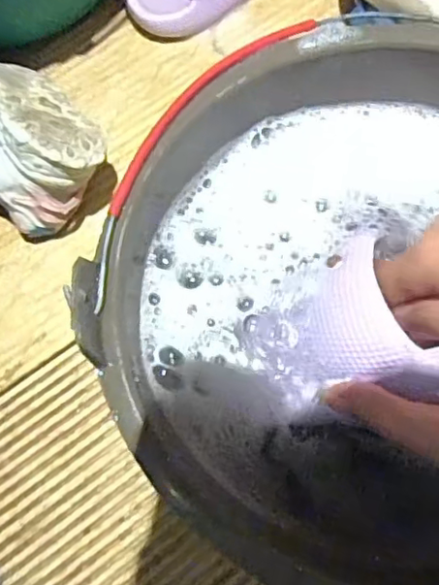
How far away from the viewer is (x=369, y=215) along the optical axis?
32.8 centimetres

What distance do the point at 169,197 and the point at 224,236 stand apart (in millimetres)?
41

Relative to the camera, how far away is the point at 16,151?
40.7cm

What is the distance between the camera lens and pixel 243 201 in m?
0.33

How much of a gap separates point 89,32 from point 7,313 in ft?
0.82

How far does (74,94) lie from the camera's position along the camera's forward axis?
505mm

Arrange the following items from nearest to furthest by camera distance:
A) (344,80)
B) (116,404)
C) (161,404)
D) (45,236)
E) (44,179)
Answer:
1. (116,404)
2. (161,404)
3. (344,80)
4. (44,179)
5. (45,236)

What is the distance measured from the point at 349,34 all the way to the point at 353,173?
7.1 cm

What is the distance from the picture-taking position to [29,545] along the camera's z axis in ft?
1.33

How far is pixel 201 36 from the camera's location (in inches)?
20.63

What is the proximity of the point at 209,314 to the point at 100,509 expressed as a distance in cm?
19.0

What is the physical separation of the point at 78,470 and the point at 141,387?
16.1 centimetres

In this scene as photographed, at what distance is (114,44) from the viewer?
525 mm

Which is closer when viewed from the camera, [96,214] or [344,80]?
[344,80]

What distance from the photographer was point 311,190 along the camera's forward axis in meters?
0.33

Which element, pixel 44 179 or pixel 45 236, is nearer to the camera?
pixel 44 179

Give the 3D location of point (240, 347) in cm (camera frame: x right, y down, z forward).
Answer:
(1.0, 2.7, 29.9)

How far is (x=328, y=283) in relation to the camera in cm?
30.2

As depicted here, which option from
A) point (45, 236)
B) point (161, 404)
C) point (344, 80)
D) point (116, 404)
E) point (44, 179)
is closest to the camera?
point (116, 404)

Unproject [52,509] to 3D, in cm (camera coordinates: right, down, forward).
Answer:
(-11.1, 14.4, 41.2)

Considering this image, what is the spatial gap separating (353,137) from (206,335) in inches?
5.58

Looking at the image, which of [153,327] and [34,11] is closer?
[153,327]

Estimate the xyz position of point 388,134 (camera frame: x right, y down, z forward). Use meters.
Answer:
(0.095, -0.089, 0.345)
